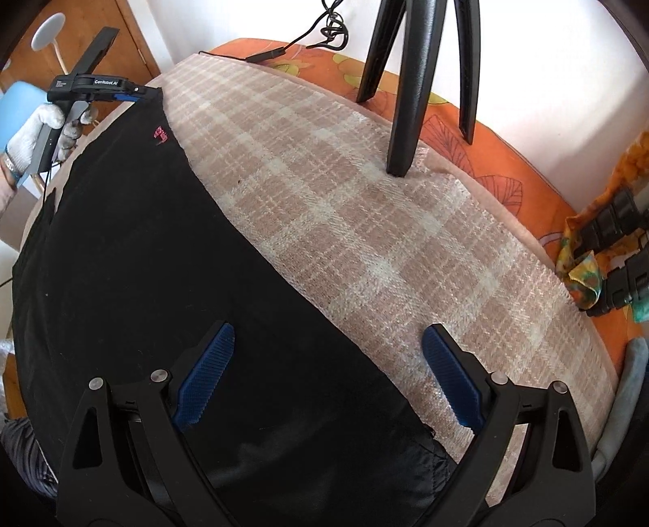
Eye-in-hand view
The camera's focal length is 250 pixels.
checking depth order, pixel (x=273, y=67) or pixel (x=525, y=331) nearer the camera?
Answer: pixel (x=525, y=331)
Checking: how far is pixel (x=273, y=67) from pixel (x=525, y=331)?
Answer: about 0.365 metres
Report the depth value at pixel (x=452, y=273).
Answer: about 0.130 metres
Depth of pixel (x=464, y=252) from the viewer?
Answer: about 0.133 metres
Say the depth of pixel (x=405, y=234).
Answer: about 0.142 metres
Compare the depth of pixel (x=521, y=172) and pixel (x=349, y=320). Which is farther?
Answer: pixel (x=521, y=172)
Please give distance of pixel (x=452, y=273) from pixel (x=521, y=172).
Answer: about 0.123 metres
